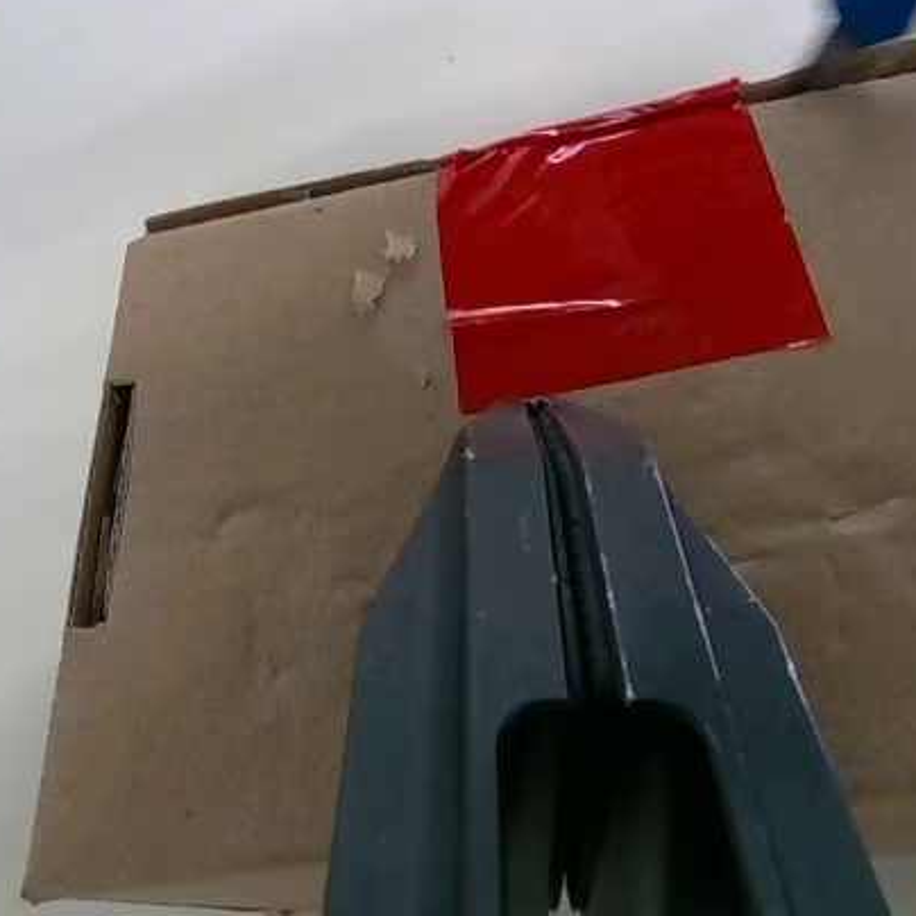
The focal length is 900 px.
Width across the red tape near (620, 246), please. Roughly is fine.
about 5 centimetres

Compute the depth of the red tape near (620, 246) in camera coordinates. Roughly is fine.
about 12 centimetres

